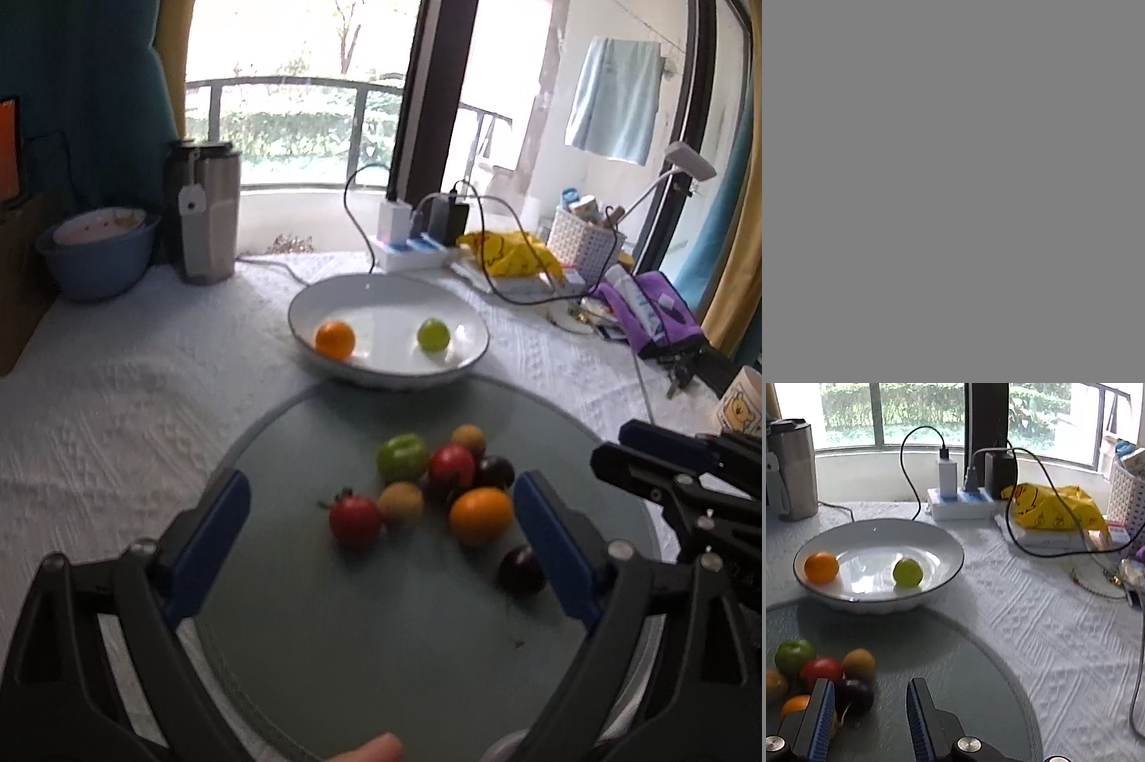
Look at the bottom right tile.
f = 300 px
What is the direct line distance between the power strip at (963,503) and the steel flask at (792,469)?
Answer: They're about 260 millimeters apart.
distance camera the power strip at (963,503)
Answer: 451 millimeters from the camera.
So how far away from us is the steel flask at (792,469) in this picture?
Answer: Roughly 387 millimeters from the viewpoint.
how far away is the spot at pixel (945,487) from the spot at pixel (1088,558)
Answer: It comes to 234 millimeters.
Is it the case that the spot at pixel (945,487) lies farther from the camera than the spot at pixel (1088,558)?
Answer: Yes.
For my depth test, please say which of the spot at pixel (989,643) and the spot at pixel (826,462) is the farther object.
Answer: The more distant is the spot at pixel (826,462).
